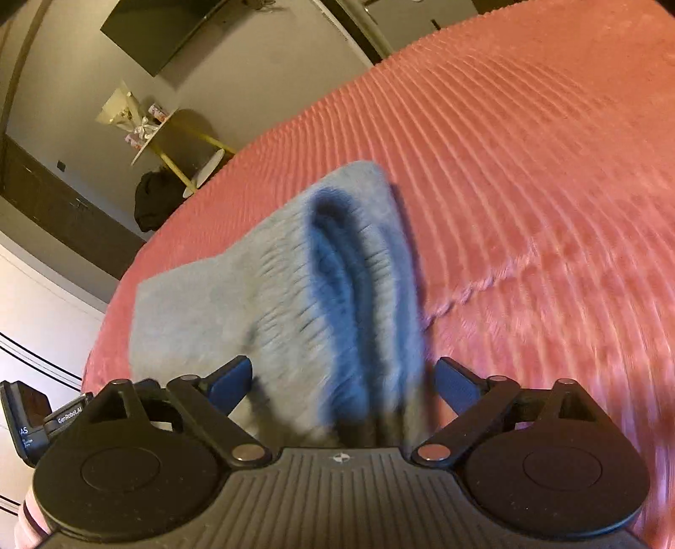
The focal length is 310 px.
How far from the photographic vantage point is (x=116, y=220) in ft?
7.606

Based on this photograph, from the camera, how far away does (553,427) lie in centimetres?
5.7

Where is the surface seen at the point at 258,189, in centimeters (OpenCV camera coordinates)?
(-11.1, -13.0, 38.8)

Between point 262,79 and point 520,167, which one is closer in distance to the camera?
point 520,167

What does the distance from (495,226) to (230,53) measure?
1863 mm

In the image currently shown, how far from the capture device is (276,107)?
5.348ft

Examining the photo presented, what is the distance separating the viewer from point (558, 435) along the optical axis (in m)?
0.054

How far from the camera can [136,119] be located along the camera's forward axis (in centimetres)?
131.5

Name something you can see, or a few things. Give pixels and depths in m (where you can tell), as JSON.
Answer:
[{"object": "wall TV", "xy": [165, 30]}, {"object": "dark bag", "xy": [155, 202], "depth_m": 1.759}, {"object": "small round table", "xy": [168, 131], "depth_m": 1.669}]

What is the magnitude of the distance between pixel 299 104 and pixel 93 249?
273.0 centimetres

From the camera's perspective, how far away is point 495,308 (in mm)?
145

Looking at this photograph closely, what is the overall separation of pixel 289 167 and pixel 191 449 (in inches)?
14.23

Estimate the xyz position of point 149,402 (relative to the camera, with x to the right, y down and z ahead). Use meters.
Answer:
(-0.057, 0.033, 0.076)

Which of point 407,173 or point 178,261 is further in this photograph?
point 178,261

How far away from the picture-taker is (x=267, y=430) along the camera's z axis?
135 millimetres

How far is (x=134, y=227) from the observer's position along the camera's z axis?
95.29 inches

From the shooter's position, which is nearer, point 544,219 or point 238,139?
point 544,219

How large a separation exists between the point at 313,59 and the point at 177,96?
2.855 feet
